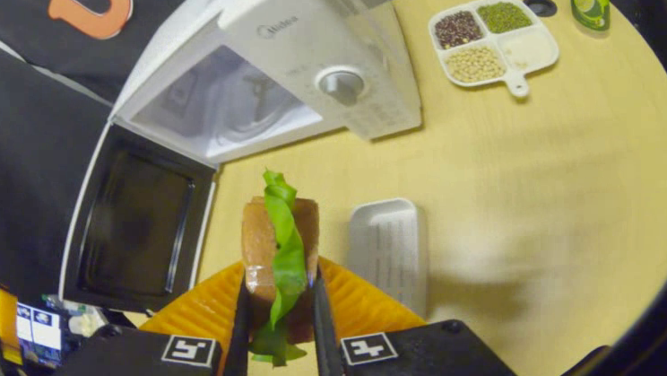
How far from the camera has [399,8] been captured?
0.419m

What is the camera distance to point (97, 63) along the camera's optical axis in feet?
2.083

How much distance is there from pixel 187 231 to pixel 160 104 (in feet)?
0.850

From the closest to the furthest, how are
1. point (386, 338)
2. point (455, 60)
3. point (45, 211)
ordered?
1. point (386, 338)
2. point (455, 60)
3. point (45, 211)

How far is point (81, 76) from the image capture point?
682mm

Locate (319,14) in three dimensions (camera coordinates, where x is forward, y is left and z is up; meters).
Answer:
(0.173, 0.004, 0.140)

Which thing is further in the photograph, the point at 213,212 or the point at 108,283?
the point at 213,212

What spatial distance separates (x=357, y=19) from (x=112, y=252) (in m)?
0.486

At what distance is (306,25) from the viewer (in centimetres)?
18.3

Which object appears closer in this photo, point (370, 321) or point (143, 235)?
point (370, 321)

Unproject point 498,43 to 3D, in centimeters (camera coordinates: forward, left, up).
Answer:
(28.4, -22.8, 19.3)

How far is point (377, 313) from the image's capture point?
0.333ft

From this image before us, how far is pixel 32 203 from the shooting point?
26.91 inches

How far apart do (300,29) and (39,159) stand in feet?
3.611

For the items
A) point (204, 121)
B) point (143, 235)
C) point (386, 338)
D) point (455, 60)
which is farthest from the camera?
point (204, 121)

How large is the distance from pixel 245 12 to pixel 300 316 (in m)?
0.223

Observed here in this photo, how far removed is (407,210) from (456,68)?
8.37 inches

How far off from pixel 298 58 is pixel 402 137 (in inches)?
7.58

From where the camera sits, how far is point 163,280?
0.419m

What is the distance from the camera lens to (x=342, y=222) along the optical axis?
368 mm

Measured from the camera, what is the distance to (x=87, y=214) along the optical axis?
1.013 feet

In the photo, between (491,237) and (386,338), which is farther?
(491,237)

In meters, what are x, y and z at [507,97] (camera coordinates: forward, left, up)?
(0.295, -0.226, 0.114)
